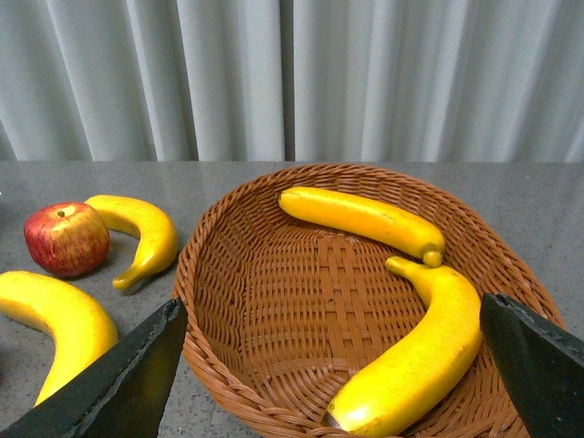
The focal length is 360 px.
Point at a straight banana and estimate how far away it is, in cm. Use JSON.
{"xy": [360, 220], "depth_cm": 37.8}
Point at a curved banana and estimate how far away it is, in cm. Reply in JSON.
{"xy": [420, 366], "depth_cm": 21.6}
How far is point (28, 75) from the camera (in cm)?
59.6
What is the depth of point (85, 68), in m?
0.57
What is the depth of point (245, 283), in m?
0.34
